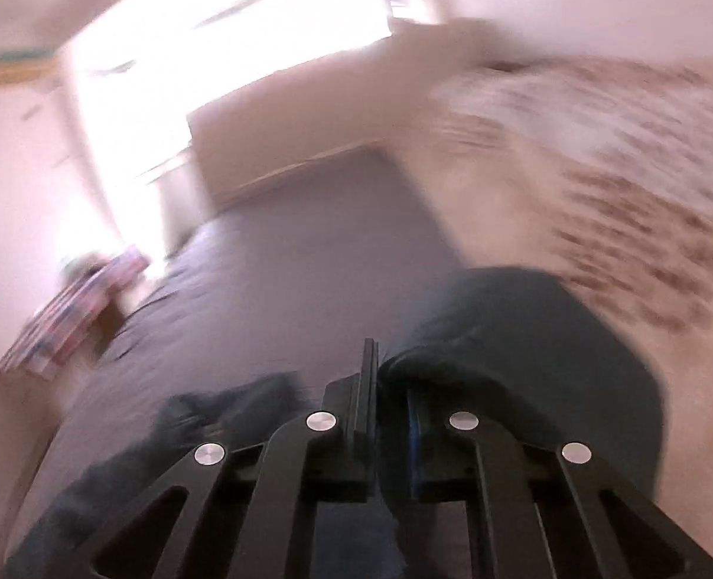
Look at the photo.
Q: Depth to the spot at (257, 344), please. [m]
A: 0.673 metres or so.
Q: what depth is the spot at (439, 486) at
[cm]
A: Close to 6.3 centimetres.
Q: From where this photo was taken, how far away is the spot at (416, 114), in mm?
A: Roughly 1379 millimetres.
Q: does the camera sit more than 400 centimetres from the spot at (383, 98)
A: no
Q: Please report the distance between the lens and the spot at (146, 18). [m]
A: I'd say 2.090 metres.
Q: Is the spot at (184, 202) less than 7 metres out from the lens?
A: yes
